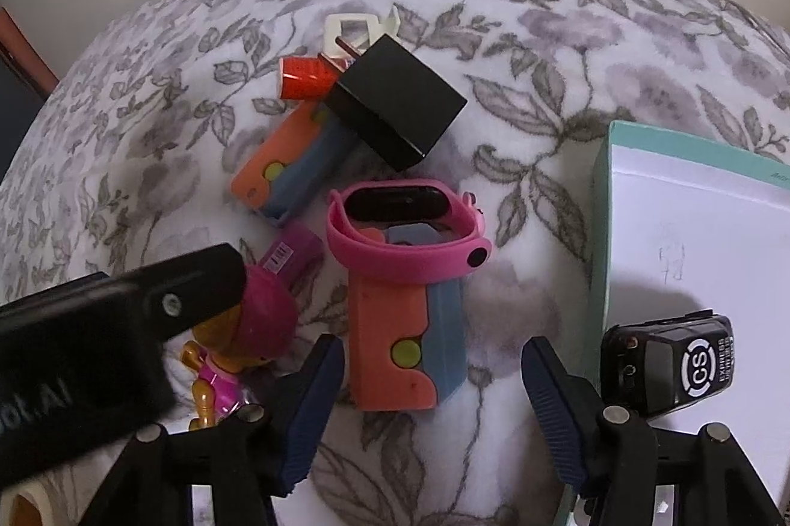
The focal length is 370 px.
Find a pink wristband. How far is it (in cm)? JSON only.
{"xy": [405, 229], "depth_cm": 14.0}
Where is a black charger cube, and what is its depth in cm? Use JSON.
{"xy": [393, 103], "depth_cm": 14.5}
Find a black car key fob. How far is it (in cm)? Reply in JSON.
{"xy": [669, 361], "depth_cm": 8.2}
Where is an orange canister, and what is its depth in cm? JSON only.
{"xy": [302, 79], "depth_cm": 15.3}
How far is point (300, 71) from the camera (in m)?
0.15
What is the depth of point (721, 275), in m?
0.13
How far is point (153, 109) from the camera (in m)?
0.24
